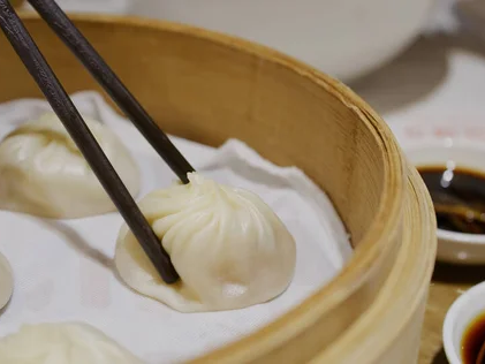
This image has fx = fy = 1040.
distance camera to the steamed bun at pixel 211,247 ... 0.333 m
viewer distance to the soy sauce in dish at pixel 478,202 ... 0.413 m
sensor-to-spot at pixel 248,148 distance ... 0.400 m
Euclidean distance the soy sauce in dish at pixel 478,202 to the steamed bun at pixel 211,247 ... 0.134 m
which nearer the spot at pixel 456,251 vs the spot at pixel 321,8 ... the spot at pixel 456,251
